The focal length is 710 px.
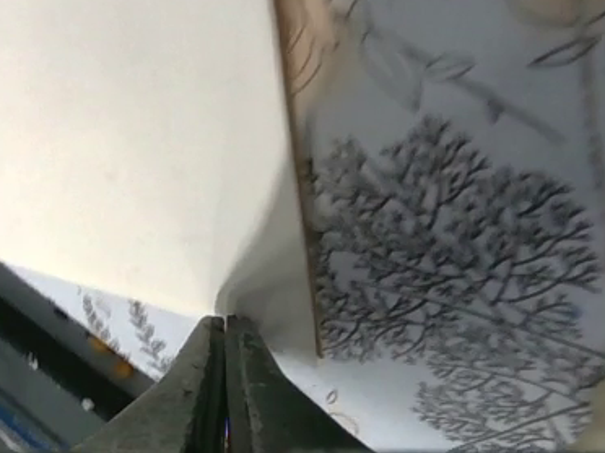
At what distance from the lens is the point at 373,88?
10.0cm

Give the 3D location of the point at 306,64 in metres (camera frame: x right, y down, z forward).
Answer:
(0.000, -0.023, 0.103)

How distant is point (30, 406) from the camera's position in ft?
0.814

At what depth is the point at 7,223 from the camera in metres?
0.173

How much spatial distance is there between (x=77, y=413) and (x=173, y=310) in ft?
0.306

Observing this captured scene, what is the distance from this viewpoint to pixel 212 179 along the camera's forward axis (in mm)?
126

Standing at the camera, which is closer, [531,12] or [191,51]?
[531,12]

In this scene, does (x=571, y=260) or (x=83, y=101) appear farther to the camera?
(x=83, y=101)

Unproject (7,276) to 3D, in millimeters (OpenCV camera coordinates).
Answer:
(-93, 16, 212)

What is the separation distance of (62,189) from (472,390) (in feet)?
0.309

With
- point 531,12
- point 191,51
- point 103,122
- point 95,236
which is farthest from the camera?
point 95,236

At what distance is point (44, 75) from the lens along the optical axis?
0.132 metres

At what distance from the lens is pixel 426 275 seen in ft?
0.376

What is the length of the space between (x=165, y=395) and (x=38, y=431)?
18.4 cm

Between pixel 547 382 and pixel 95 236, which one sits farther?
pixel 95 236

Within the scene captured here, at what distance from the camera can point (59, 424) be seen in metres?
0.242

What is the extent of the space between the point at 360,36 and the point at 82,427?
7.25 inches

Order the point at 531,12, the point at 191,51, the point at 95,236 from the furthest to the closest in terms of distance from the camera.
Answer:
the point at 95,236, the point at 191,51, the point at 531,12

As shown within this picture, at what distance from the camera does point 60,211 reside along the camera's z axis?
15.7 cm

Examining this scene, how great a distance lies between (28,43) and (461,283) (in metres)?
0.089

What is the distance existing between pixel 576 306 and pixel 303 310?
0.163 ft

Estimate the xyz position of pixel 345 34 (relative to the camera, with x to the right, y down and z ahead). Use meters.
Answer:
(0.006, -0.026, 0.097)

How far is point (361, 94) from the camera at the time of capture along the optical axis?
0.101m
